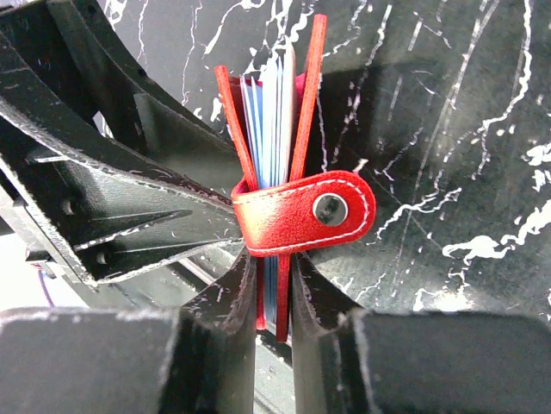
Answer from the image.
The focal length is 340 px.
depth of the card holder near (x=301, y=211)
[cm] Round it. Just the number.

11

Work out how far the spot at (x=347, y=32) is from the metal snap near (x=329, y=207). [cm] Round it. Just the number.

10

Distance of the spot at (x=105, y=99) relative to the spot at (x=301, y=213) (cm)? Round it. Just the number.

12

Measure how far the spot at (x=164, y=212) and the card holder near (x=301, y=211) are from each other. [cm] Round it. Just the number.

7

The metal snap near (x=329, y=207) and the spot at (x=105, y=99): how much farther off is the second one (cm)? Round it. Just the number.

6

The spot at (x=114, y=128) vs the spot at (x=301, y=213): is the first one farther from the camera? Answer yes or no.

yes

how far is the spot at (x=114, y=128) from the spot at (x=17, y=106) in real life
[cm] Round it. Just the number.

7

